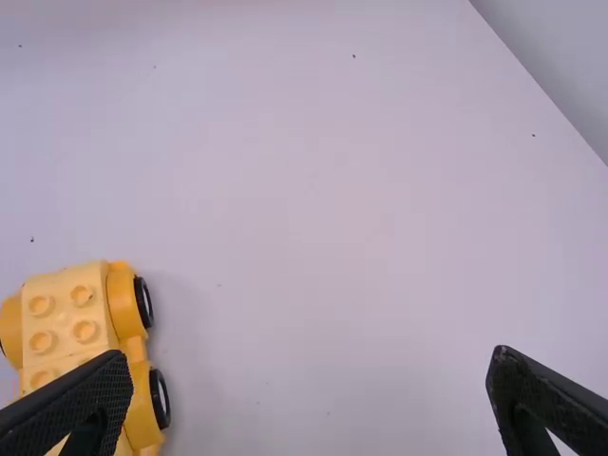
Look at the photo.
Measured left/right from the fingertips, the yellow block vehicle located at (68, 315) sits 10.2 cm to the left.
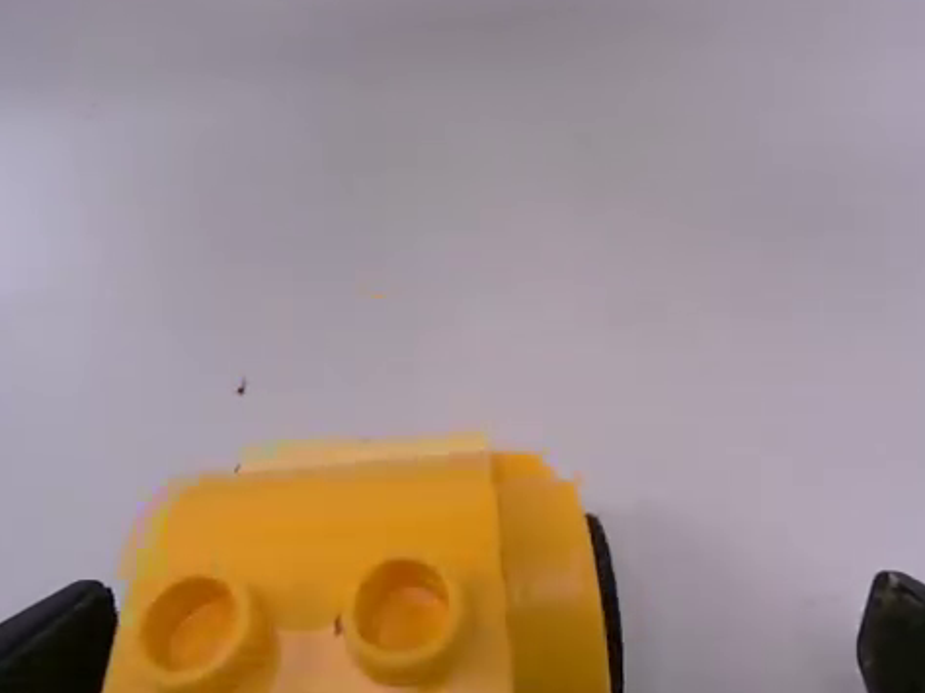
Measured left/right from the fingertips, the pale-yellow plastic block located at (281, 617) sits 1.8 cm to the left.
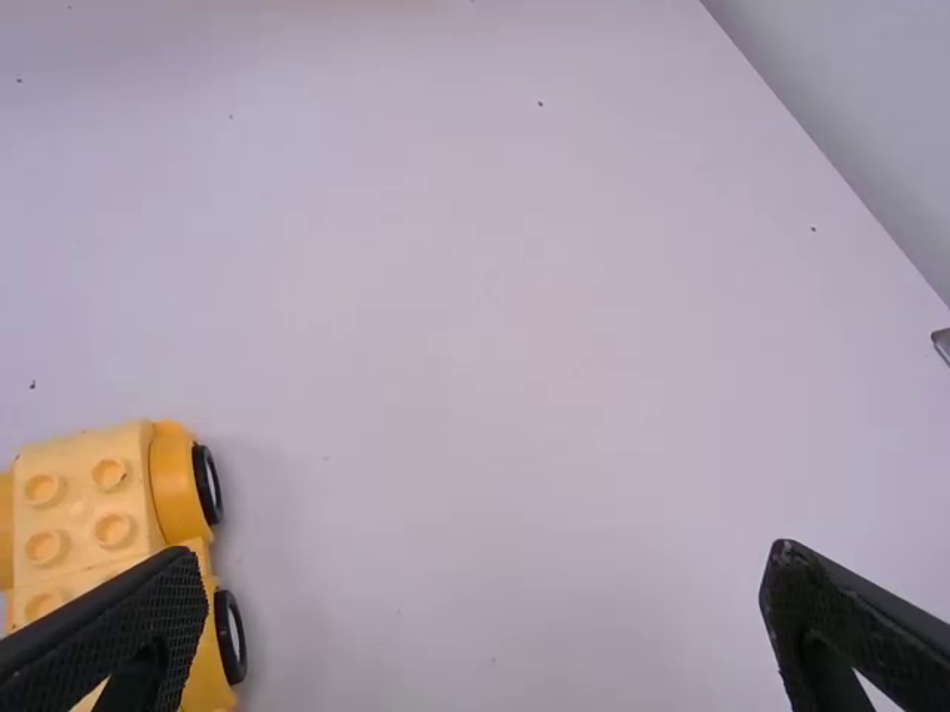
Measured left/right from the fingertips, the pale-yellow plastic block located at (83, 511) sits 10.8 cm to the left.
